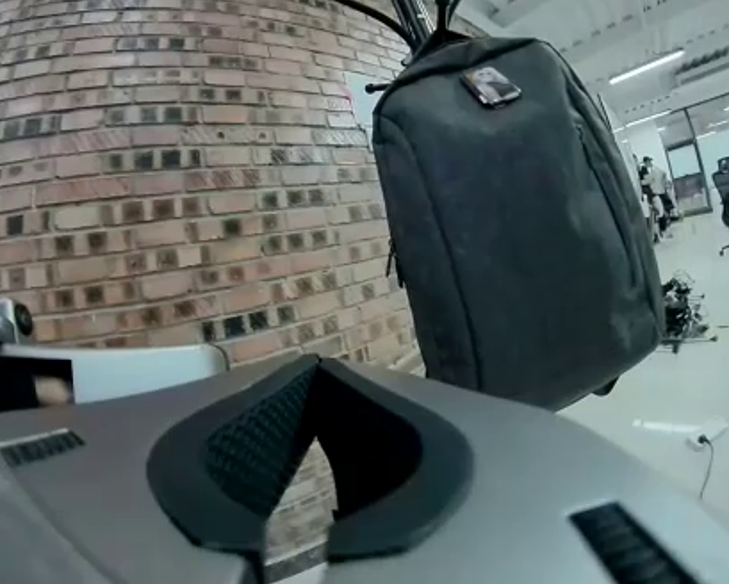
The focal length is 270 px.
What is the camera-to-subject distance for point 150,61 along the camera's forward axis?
15.00 inches

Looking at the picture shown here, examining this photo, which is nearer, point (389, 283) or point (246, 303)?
point (246, 303)

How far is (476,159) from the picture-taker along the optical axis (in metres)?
0.213

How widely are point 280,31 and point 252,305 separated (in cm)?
85.0

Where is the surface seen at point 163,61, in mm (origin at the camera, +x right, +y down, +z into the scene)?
(-509, -566, 399)

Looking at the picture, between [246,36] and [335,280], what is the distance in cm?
78.6

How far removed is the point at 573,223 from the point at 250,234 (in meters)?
0.613

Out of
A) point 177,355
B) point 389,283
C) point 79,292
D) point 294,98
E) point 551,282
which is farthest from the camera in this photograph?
point 389,283

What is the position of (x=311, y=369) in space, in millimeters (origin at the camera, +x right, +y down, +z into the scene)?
(-21, 32, 109)

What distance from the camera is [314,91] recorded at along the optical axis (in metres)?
0.652

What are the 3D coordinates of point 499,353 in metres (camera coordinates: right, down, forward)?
(0.118, 0.057, 0.234)

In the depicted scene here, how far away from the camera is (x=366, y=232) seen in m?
0.792

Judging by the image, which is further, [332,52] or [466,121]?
[332,52]

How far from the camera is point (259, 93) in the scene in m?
0.560

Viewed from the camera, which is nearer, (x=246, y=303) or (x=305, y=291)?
(x=246, y=303)

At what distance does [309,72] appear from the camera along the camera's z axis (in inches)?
24.91

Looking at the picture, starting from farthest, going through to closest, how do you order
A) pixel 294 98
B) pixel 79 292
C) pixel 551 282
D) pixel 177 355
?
pixel 294 98 → pixel 79 292 → pixel 551 282 → pixel 177 355

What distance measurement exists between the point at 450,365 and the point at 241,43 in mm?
911

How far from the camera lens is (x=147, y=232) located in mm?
465

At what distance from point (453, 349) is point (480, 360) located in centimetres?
2.6

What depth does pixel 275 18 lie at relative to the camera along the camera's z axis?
1.773 feet

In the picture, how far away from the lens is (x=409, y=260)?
0.272 metres

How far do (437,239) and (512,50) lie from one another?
241 millimetres
